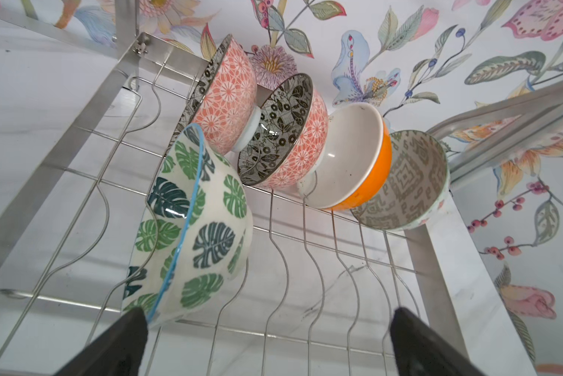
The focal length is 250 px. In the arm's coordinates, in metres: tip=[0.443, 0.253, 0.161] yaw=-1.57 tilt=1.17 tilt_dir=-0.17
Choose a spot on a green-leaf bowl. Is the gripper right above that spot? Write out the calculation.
Green-leaf bowl: pixel (196, 228)
Going straight down, the gripper lands at: (201, 358)
Gap right in the image ~ -0.033 m
Gap up in the image ~ 0.034 m
Image right, in the arm's axes = (cos(yaw), sin(yaw)) = (cos(-1.57), sin(-1.57)) = (0.001, -1.000)
Image up, in the arm's axes = (-sin(yaw), cos(yaw)) = (1.000, 0.001)
Move = gap right * image right + gap up * image up = -0.033 * (0.001, -1.000) + 0.034 * (1.000, 0.001) = (0.034, 0.033) m
New position = tip + move = (0.443, 0.253) + (0.034, 0.033) = (0.477, 0.286) m
Distance to move = sqrt(0.034**2 + 0.033**2) = 0.047 m
Lined up (within 0.02 m)? 0.047 >= 0.02, so no
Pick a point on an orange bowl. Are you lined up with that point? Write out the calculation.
Orange bowl: pixel (356, 160)
Going straight down, the gripper lands at: (201, 358)
Gap right in the image ~ 0.105 m
Gap up in the image ~ 0.147 m
Image right, in the arm's axes = (cos(yaw), sin(yaw)) = (cos(-1.57), sin(-1.57)) = (0.001, -1.000)
Image up, in the arm's axes = (-sin(yaw), cos(yaw)) = (1.000, 0.001)
Move = gap right * image right + gap up * image up = 0.105 * (0.001, -1.000) + 0.147 * (1.000, 0.001) = (0.147, -0.105) m
New position = tip + move = (0.443, 0.253) + (0.147, -0.105) = (0.590, 0.148) m
Distance to move = sqrt(0.147**2 + (-0.105)**2) = 0.181 m
Lined up (within 0.02 m)? 0.181 >= 0.02, so no
